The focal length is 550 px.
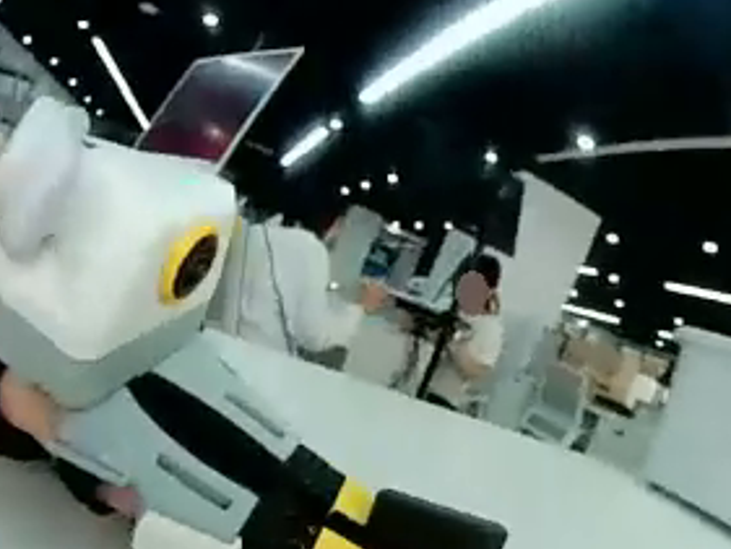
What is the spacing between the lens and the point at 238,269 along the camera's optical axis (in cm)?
147.2

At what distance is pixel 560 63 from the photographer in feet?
11.38

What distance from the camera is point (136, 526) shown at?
0.13m

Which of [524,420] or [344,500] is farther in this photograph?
[524,420]

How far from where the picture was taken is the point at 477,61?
3.93 m

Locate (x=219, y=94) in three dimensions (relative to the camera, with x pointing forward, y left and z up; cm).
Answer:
(90.2, 26.1, 31.7)

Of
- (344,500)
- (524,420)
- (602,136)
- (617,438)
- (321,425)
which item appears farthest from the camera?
(602,136)

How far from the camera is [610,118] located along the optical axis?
372.7 cm

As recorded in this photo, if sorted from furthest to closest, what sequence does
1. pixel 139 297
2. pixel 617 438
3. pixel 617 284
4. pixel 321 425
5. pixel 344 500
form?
pixel 617 284, pixel 617 438, pixel 321 425, pixel 344 500, pixel 139 297

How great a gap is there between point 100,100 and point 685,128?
17.581 feet

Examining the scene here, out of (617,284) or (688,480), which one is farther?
(617,284)

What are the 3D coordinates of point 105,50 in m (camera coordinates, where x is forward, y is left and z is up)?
(5.060, 2.849, 2.490)

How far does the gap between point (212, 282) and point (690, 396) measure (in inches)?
32.46

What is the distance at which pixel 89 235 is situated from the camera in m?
0.13

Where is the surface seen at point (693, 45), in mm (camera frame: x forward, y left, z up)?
(2595, -1742, 1455)

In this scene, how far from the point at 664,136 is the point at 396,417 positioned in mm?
3809

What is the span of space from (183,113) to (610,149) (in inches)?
152.20

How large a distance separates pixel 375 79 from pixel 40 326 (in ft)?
14.90

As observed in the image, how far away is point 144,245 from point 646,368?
409.8cm

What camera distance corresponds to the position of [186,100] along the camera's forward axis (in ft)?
3.18

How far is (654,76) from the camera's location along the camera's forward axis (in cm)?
304.7

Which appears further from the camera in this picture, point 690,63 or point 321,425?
point 690,63

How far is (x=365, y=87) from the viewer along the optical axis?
4.54 metres
